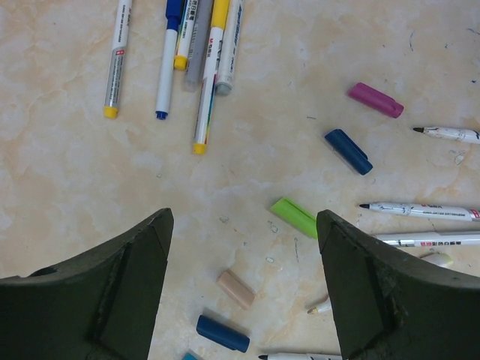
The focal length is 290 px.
<question>Hey, how wide's the beige cap at 229,283 (millimeters)? Reply in plain English.</question>
<answer>For the beige cap at 229,283, the width is 14 millimetres.</answer>
<question>If I drew a straight line from the green cap at 286,209 to the magenta cap at 362,93, how long would it be (millimeters)? Reply in plain English.</question>
<answer>The magenta cap at 362,93 lies at a distance from the green cap at 286,209 of about 107 millimetres.</answer>
<question>What is the maximum extent of the beige cap at 229,283 (millimeters)? Reply in plain English.</question>
<answer>The physical length of the beige cap at 229,283 comes to roughly 31 millimetres.</answer>
<question>How far away does the green cap at 286,209 sit from the point where this was shot (millimeters)? Reply in plain English.</question>
<answer>In camera coordinates, the green cap at 286,209 has a depth of 219 millimetres.</answer>
